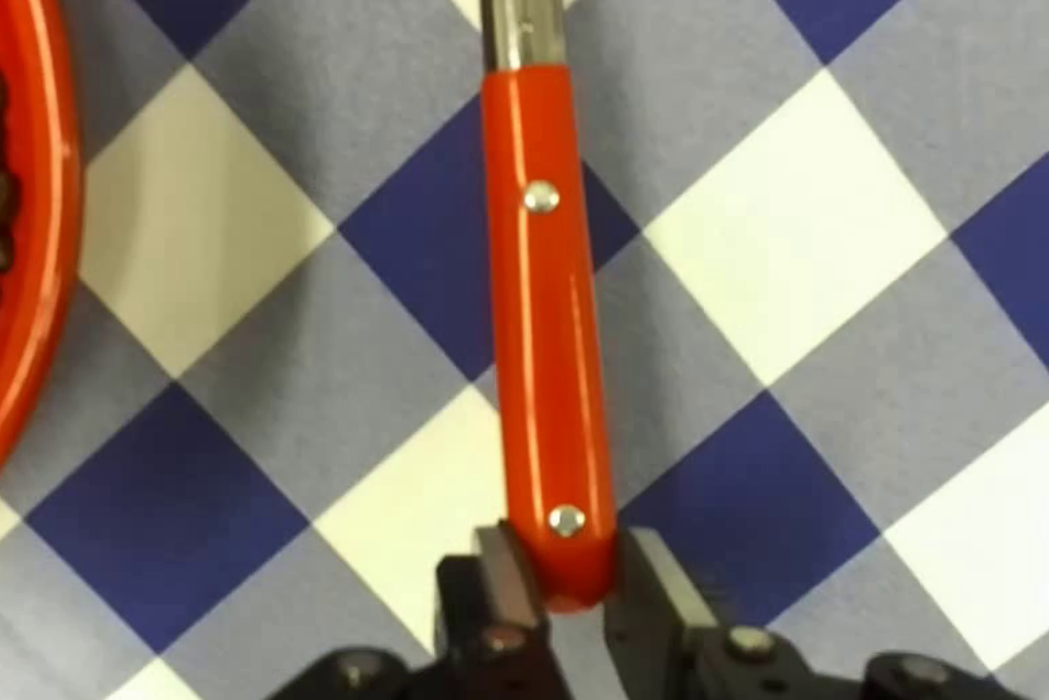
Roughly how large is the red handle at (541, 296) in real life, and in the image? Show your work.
True size ≈ 9.0 cm
Edge pixels: (521, 68), (570, 609)
Size in pixels = √((570 - 521)² + (609 - 68)²) = 543 px
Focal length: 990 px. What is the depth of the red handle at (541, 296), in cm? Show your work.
Depth = focal length · true size / size in pixels = 990 · 9.0 / 543 = 16.4 cm
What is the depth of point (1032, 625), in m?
0.212
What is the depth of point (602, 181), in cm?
18.9
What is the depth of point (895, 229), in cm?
19.2
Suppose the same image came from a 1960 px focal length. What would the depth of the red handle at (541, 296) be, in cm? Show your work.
Depth = focal length · true size / size in pixels = 1960 · 9.0 / 543 = 32.5 cm
